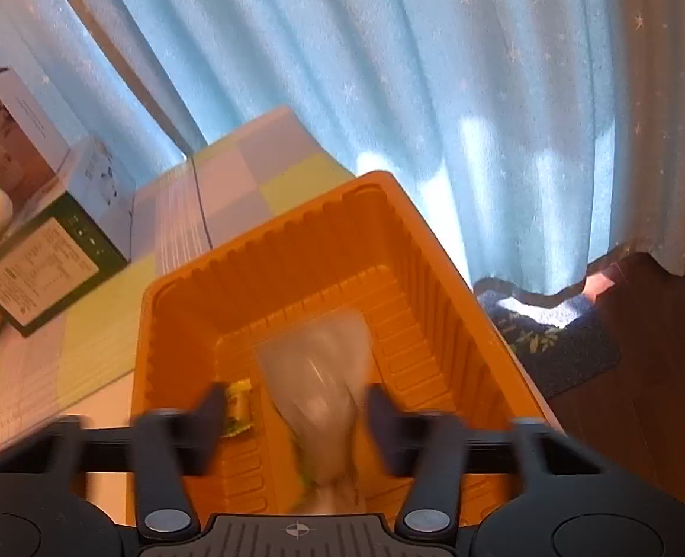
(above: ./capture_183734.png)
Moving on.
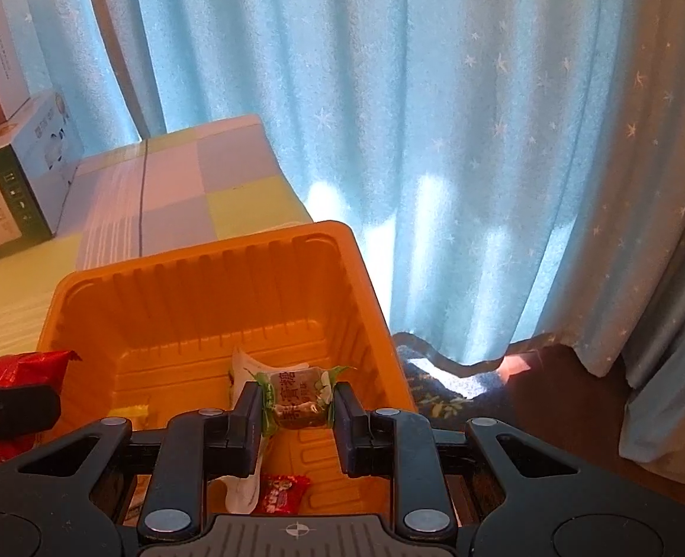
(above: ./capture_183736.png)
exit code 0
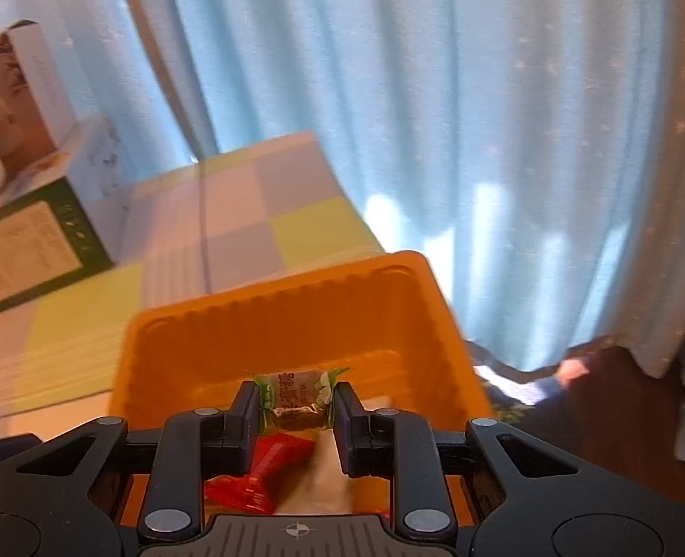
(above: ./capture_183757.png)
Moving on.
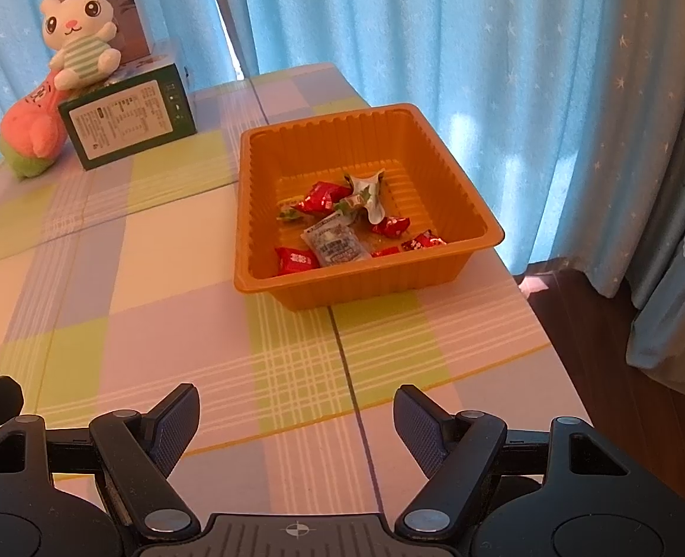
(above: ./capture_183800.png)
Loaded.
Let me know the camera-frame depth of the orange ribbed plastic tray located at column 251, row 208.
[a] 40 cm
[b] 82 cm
[a] 40 cm

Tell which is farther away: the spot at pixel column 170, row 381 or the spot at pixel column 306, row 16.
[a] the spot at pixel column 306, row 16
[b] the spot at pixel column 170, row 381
[a] the spot at pixel column 306, row 16

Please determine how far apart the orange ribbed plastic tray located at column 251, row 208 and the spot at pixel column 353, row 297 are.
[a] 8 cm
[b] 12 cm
[b] 12 cm

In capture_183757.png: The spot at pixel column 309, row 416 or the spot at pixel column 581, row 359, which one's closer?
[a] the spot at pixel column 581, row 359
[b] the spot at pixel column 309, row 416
[b] the spot at pixel column 309, row 416

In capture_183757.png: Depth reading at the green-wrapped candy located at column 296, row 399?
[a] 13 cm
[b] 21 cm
[a] 13 cm

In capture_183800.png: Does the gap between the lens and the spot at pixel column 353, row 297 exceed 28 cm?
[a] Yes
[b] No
[a] Yes

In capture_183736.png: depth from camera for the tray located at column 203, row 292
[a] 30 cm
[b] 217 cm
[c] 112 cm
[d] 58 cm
[a] 30 cm

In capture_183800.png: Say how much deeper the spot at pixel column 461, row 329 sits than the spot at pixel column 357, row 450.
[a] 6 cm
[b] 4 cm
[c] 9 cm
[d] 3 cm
[a] 6 cm

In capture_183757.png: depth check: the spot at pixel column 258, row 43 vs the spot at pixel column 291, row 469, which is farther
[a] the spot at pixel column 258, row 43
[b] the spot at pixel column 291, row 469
[a] the spot at pixel column 258, row 43

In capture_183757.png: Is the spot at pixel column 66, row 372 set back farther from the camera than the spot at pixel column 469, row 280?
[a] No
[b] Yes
[a] No

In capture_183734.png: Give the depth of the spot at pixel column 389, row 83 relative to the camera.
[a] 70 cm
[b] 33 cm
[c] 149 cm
[a] 70 cm

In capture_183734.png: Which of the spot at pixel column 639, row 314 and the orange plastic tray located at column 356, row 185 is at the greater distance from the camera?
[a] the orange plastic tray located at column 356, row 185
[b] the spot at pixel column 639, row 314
[b] the spot at pixel column 639, row 314

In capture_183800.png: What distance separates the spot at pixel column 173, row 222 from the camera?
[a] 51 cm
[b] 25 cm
[a] 51 cm

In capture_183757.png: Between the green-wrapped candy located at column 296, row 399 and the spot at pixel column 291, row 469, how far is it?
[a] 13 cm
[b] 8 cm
[a] 13 cm

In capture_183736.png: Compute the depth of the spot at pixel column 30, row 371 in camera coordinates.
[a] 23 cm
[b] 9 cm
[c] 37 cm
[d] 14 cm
[d] 14 cm

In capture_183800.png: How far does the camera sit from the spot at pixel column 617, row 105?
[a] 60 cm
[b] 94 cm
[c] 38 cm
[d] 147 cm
[b] 94 cm

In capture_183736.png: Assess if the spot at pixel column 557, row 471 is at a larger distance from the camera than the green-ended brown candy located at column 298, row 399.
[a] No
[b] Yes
[a] No

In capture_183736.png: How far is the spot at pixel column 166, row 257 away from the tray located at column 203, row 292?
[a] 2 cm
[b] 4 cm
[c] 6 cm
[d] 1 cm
[b] 4 cm

